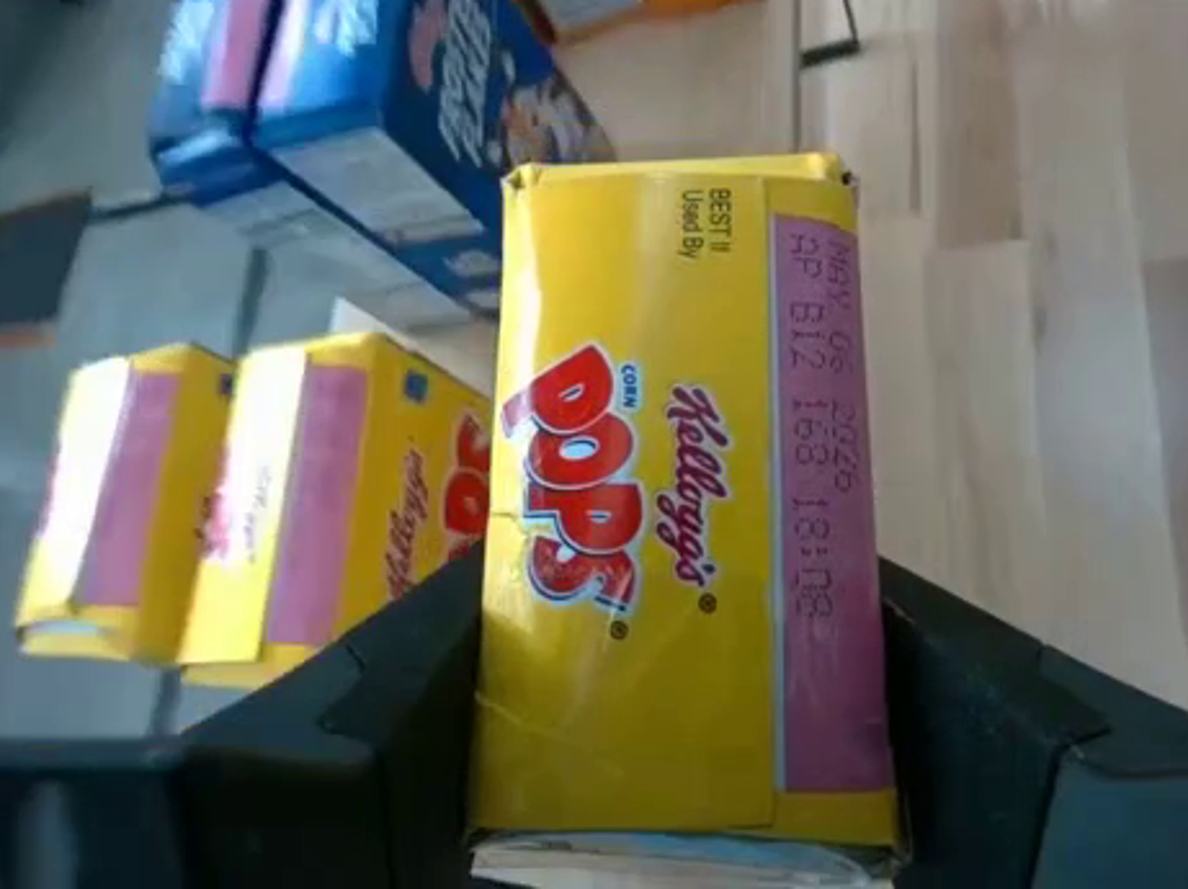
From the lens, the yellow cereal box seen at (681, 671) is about eight centimetres away.
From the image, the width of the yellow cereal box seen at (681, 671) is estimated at four centimetres.
